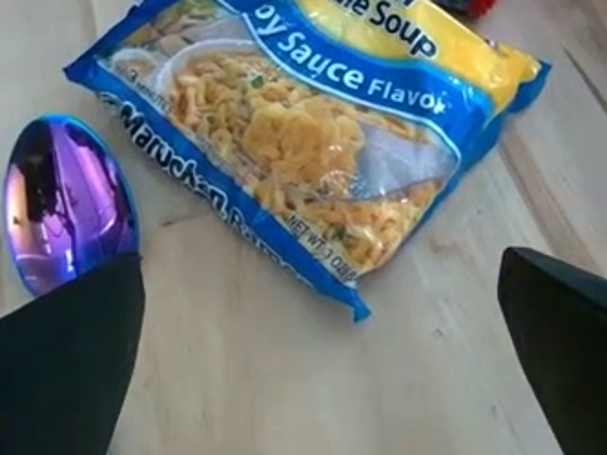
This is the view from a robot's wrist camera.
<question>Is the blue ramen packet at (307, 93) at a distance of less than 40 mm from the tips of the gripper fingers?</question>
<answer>No.</answer>
